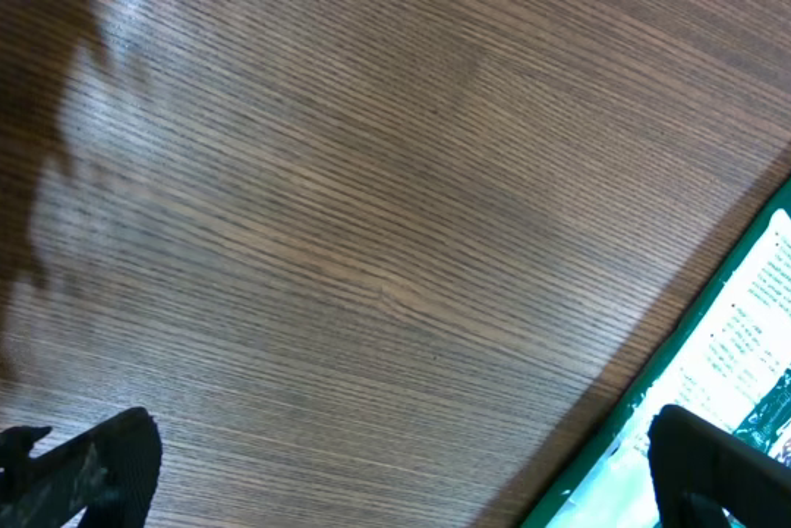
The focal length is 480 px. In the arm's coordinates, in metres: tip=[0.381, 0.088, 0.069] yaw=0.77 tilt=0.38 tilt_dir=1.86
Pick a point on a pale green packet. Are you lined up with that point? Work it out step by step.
Pale green packet: pixel (778, 317)
Spot straight below the gripper: (364, 329)
Gap right in the image ~ 0.179 m
Gap up in the image ~ -0.001 m
Image right, in the arm's axes = (cos(yaw), sin(yaw)) = (cos(0.77), sin(0.77)) = (0.718, 0.696)
Image up, in the arm's axes = (-sin(yaw), cos(yaw)) = (-0.696, 0.718)
Move = gap right * image right + gap up * image up = 0.179 * (0.718, 0.696) + (-0.001) * (-0.696, 0.718) = (0.129, 0.124) m
Target = tip + move = (0.381, 0.088) + (0.129, 0.124) = (0.510, 0.212) m
Distance to move = sqrt(0.129**2 + 0.124**2) = 0.179 m
Lined up (within 0.02 m)? 0.179 >= 0.02, so no
